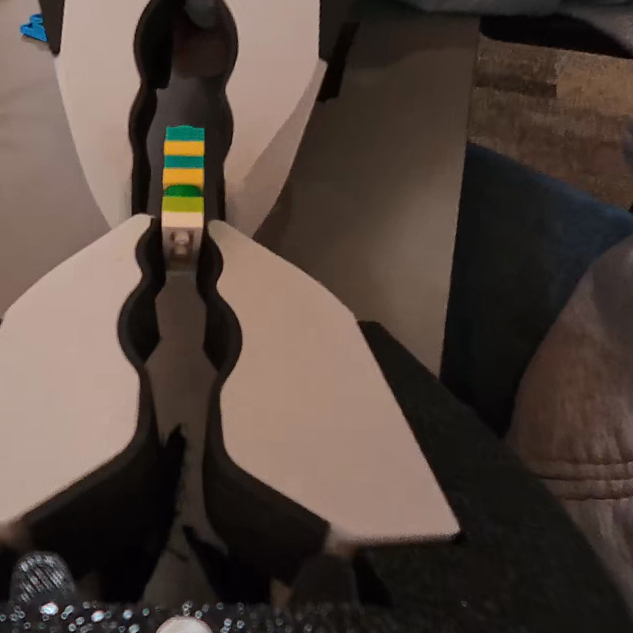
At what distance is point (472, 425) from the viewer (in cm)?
8.6

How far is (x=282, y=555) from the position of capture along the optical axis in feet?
0.24

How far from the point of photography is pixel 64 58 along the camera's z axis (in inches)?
5.20

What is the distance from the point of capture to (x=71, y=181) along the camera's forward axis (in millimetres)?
199

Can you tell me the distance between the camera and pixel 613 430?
9.97 inches

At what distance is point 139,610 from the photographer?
0.05 m

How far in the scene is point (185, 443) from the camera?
16.0 cm

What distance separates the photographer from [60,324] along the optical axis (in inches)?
3.39

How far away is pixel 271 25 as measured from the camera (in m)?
0.14
